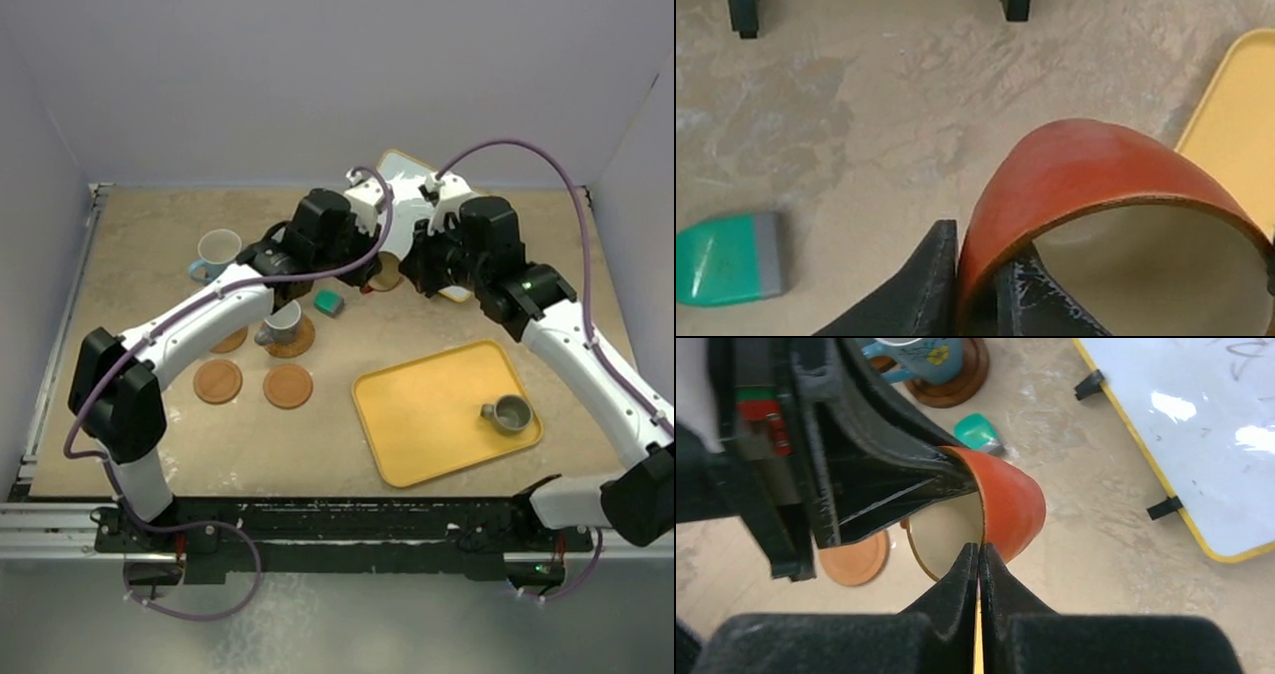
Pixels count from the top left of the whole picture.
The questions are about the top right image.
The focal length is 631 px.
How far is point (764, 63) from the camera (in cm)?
34.7
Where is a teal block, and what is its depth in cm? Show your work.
Pixel: (726, 257)
Edges: (721, 217), (728, 303)
Span in pixels = √((728 − 721)² + (303 − 217)²) = 86 px
Physical span ≈ 4.2 cm
Depth = focal length × physical span / span in pixels = 631 × 4.2 / 86 = 30.8 cm
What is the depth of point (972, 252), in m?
0.117
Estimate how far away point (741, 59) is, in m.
0.345
